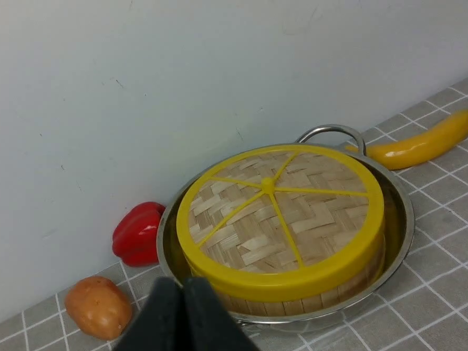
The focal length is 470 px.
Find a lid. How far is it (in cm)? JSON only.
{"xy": [279, 221], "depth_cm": 47.0}
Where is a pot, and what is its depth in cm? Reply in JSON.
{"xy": [312, 321], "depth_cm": 43.2}
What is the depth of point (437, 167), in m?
0.62
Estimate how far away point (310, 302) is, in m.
0.44
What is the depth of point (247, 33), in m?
0.56
